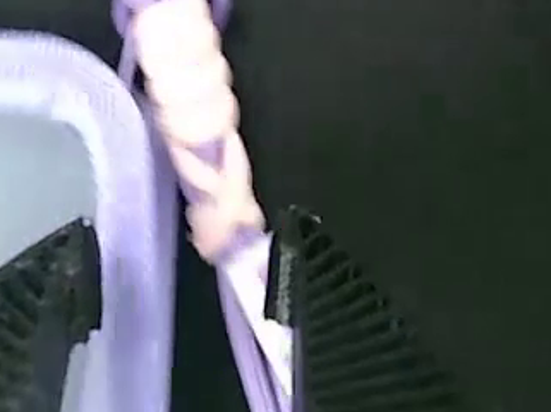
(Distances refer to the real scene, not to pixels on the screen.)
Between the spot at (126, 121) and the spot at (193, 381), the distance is 2.4 inches.
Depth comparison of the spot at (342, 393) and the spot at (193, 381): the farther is the spot at (193, 381).
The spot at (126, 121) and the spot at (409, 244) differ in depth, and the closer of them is the spot at (126, 121).
